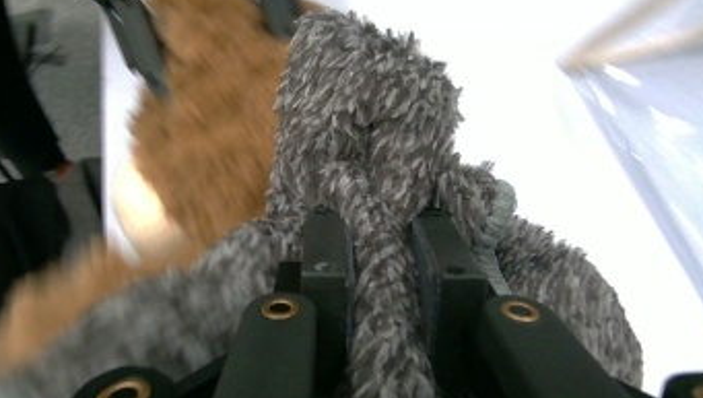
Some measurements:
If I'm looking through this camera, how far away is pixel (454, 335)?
0.072 m
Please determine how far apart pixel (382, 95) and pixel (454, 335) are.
0.051 m
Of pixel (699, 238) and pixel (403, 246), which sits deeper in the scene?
pixel (699, 238)
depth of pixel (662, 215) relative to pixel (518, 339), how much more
0.193 m
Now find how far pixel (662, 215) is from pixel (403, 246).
0.232 m
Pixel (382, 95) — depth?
0.096 m
